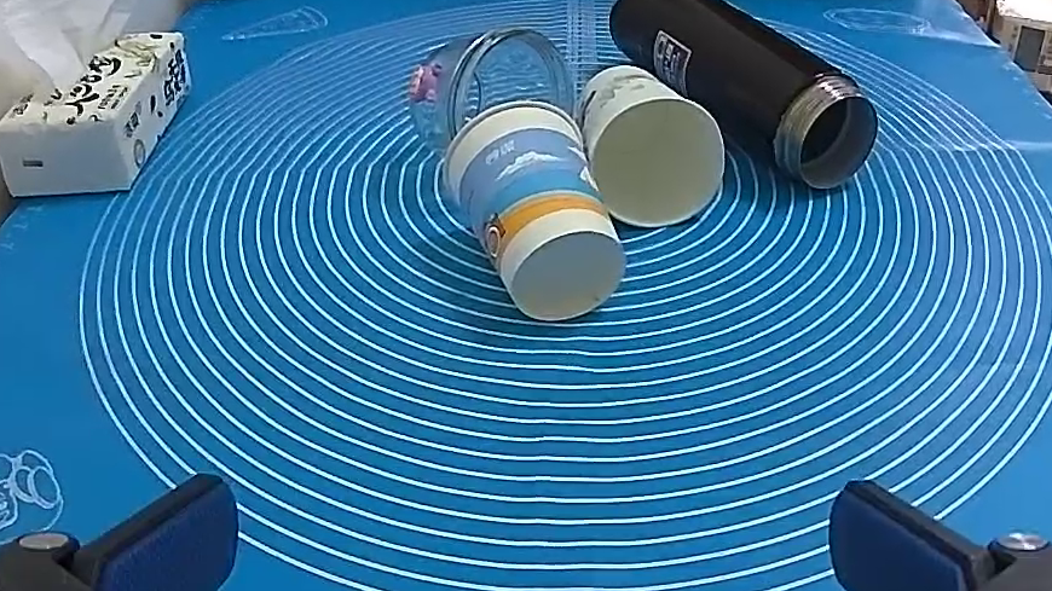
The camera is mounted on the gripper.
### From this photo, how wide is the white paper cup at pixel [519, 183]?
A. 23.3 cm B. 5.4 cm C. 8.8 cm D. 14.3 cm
B. 5.4 cm

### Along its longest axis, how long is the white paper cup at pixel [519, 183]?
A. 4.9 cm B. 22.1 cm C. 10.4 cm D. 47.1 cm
C. 10.4 cm

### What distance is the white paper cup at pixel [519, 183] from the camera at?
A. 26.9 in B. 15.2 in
B. 15.2 in

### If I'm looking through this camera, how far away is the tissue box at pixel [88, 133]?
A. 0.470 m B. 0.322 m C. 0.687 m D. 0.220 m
A. 0.470 m

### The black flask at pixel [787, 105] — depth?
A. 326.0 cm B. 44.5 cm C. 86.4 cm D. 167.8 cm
B. 44.5 cm

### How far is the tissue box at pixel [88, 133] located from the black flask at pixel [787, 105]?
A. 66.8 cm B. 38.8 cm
B. 38.8 cm

